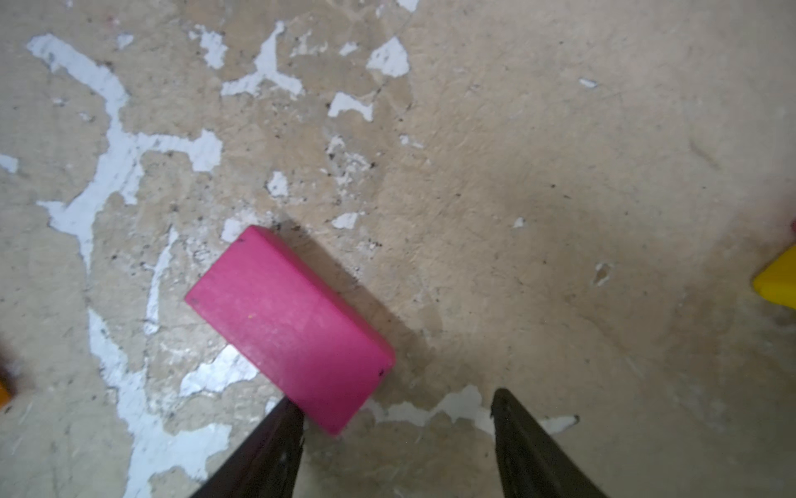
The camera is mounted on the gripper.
Question: Can you tell me the distance from the gripper's fingers to the magenta block at (290, 327)?
Answer: Around 43 mm

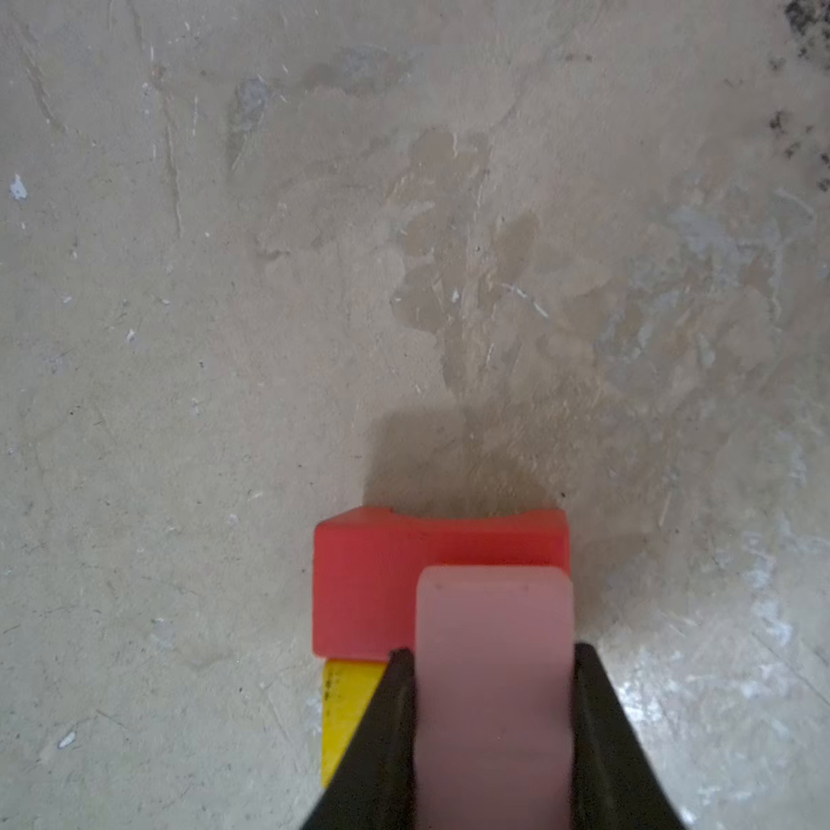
Question: Can you tell me the distance from the gripper's fingers to the pale pink block at (492, 683)?
Answer: Around 14 mm

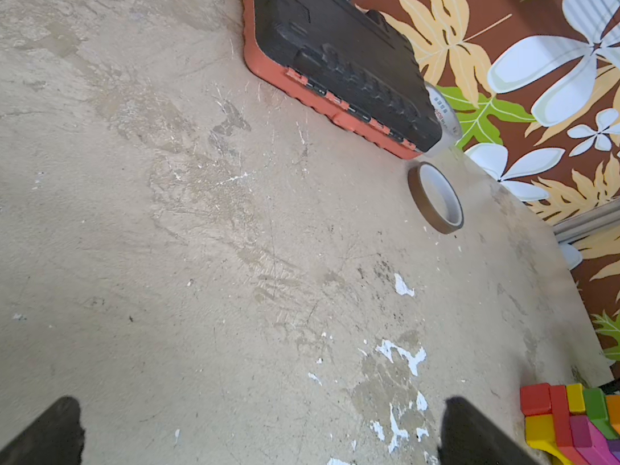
Question: Can you tell me the distance from the gripper's fingers to the tower at (587, 432)?
Answer: Around 428 mm

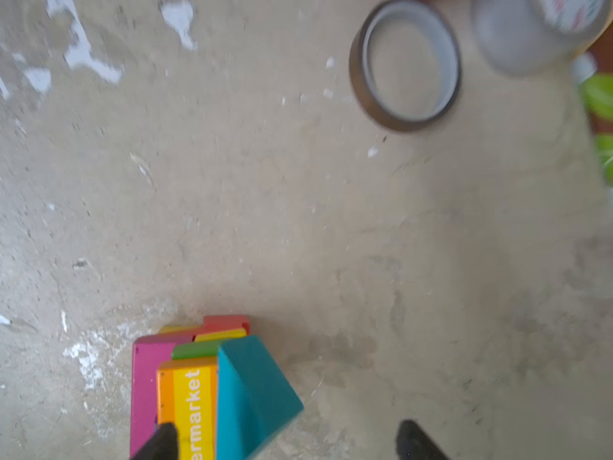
Question: Can you tell me the distance from the gripper's fingers to the orange slab at (194, 434)?
Answer: Around 61 mm

